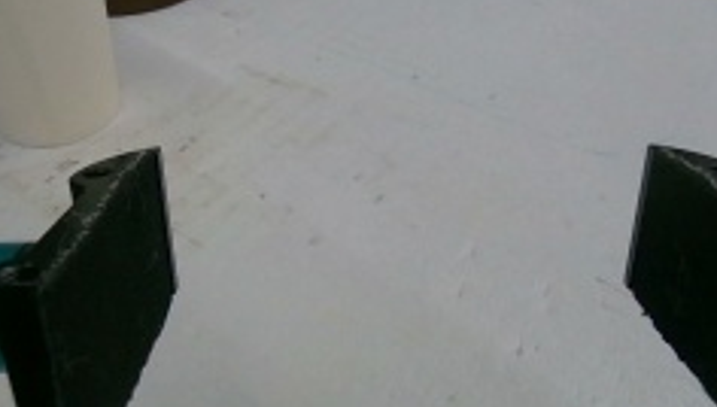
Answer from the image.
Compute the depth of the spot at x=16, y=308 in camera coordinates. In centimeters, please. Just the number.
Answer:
7.2
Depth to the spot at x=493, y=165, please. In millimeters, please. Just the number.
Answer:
269
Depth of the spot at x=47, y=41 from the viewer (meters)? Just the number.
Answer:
0.249
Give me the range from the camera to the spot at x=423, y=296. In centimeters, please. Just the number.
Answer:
21.8
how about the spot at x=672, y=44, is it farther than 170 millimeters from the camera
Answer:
Yes
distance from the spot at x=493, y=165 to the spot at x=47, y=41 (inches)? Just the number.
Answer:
7.1
